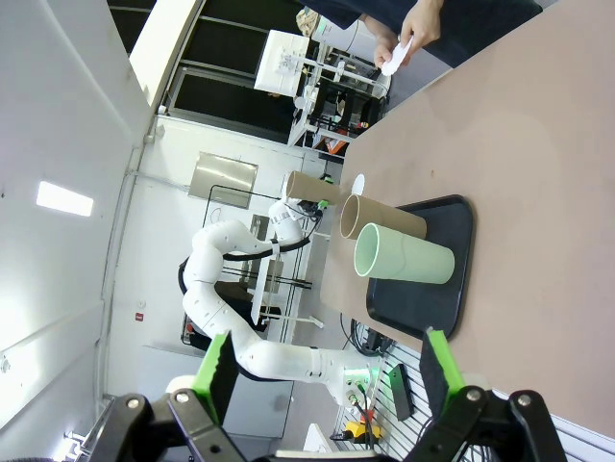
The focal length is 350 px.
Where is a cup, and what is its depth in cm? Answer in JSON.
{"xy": [387, 254], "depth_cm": 51.1}
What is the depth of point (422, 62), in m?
2.529
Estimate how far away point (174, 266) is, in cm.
413.0
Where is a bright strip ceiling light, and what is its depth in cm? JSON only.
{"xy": [52, 196], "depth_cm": 215.6}
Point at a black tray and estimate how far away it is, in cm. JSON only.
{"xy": [410, 307], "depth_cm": 66.6}
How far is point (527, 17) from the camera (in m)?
0.586
